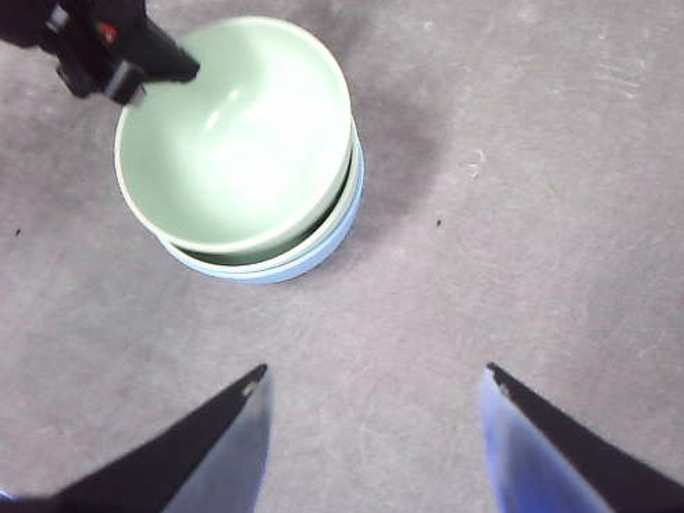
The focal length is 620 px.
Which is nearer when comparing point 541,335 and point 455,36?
point 541,335

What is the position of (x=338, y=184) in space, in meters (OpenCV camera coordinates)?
(-0.002, -0.039, 0.338)

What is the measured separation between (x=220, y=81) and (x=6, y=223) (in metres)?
0.210

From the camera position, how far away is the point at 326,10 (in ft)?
1.648

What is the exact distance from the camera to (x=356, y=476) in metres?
0.361

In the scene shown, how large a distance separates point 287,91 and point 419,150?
0.351ft

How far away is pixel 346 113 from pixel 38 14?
14.8 centimetres

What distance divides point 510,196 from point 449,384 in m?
0.131

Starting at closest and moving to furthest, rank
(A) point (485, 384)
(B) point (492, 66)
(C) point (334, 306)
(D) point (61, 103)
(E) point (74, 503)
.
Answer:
(E) point (74, 503)
(A) point (485, 384)
(C) point (334, 306)
(B) point (492, 66)
(D) point (61, 103)

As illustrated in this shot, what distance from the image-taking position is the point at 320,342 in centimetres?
39.5

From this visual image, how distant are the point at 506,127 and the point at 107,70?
0.255m

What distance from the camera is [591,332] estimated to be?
368 mm

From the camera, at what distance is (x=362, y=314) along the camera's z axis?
0.397m

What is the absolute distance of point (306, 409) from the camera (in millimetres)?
380

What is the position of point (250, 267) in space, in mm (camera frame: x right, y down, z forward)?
(-50, 6, 347)

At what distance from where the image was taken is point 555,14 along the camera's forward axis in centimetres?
46.2

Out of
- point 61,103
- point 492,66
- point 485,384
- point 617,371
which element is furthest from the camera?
point 61,103

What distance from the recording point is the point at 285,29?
347 millimetres

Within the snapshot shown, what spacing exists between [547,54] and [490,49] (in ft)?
0.135

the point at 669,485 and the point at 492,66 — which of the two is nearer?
the point at 669,485

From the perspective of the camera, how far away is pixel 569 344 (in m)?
0.367

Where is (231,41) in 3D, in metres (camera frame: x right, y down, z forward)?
(-0.062, -0.122, 0.360)

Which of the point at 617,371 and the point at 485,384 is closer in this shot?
the point at 485,384
